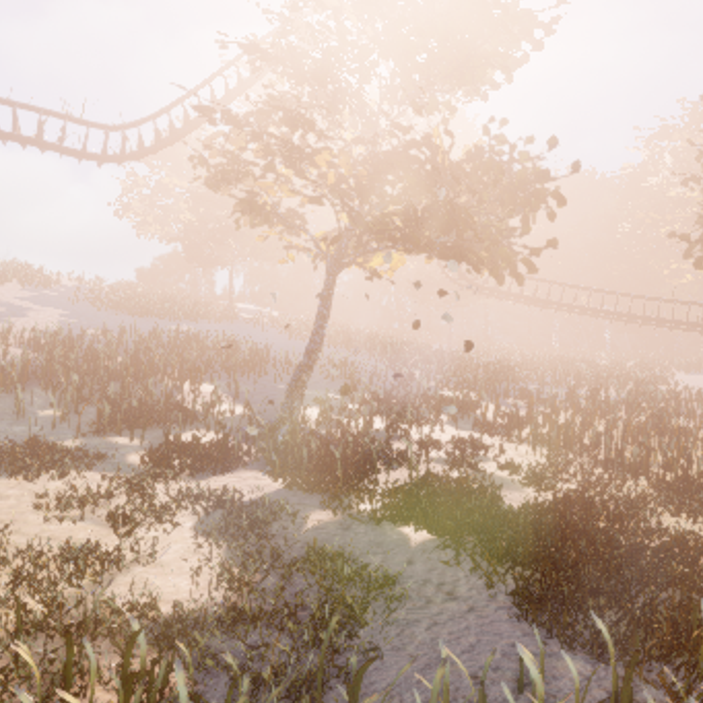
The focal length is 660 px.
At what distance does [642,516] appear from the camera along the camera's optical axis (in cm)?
1606

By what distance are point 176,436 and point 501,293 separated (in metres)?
28.7

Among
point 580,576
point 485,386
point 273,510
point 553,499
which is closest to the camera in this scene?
point 580,576

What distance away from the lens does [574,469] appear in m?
20.5

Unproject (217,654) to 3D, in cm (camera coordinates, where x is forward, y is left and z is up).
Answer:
(854, 154, -352)

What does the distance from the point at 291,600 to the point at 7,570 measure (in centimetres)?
444

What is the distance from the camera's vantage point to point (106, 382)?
77.0ft

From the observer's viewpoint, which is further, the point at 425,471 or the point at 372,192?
the point at 372,192

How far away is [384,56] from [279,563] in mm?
13935

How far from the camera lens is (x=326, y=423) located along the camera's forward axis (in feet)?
76.3

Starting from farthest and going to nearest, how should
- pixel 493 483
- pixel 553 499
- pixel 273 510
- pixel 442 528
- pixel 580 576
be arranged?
pixel 493 483 → pixel 553 499 → pixel 273 510 → pixel 442 528 → pixel 580 576

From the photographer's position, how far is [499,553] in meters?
12.3

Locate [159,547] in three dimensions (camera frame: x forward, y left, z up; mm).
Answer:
(12328, 3259, -3301)

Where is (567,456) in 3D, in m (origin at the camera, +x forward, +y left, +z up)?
(21.46, -7.08, -3.31)

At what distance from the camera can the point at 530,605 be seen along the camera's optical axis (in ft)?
31.2

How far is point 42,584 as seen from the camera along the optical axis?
10363mm

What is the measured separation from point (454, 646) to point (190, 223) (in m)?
47.3

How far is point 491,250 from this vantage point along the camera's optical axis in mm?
19335

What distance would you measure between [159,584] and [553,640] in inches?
230

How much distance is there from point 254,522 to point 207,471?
397cm

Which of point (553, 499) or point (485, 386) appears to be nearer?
point (553, 499)

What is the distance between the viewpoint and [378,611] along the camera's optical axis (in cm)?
1021
